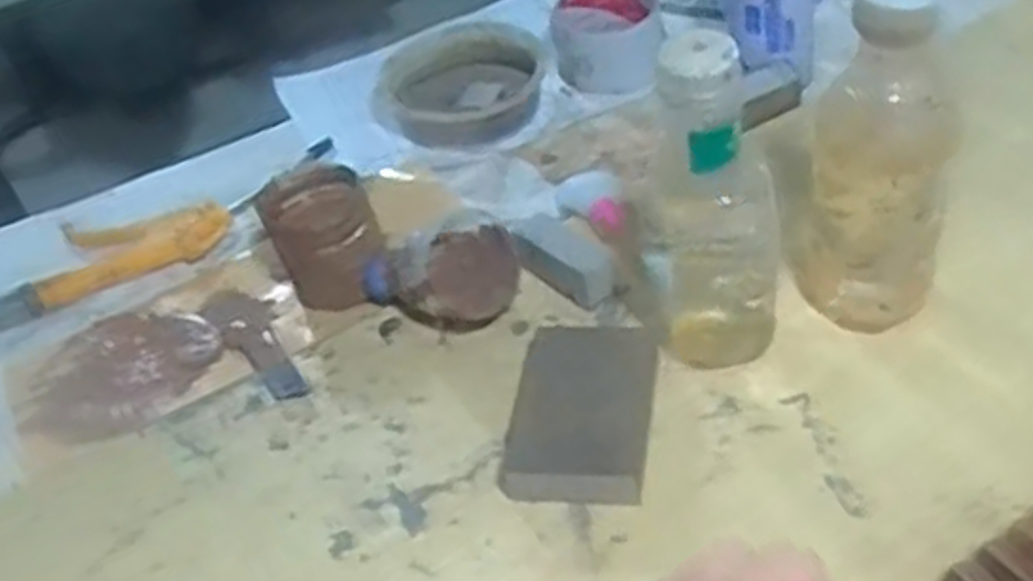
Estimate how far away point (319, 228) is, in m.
0.681
